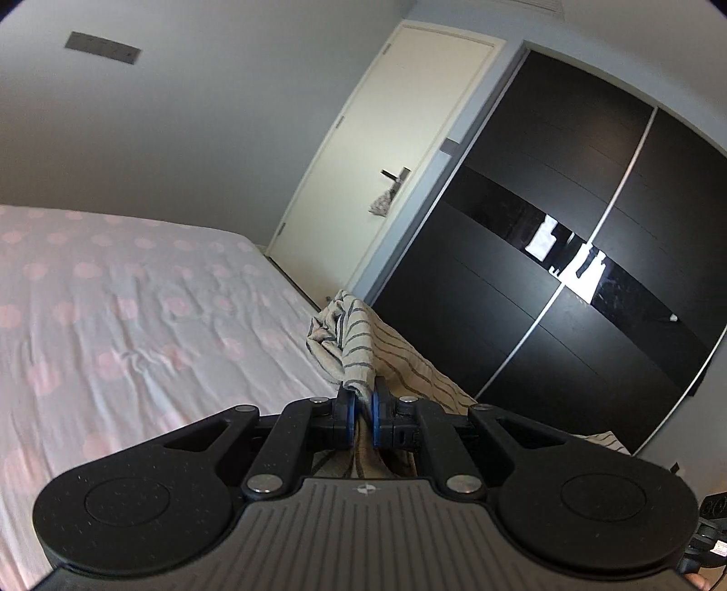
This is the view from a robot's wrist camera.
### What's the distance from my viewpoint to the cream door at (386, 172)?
Approximately 6.3 ft.

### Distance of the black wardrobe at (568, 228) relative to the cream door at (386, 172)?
3.6 ft

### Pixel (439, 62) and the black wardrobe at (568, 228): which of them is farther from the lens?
Pixel (439, 62), by depth.

